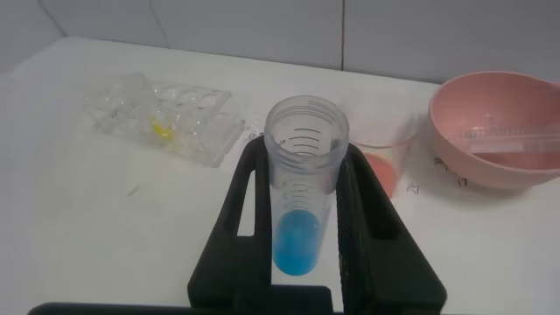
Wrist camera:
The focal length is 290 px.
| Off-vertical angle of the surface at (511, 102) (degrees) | 22° |
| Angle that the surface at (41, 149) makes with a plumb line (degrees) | 90° |
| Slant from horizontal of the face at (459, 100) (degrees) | 73° |
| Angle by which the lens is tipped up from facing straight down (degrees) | 40° |
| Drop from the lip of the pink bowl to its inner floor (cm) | 6.7 cm |
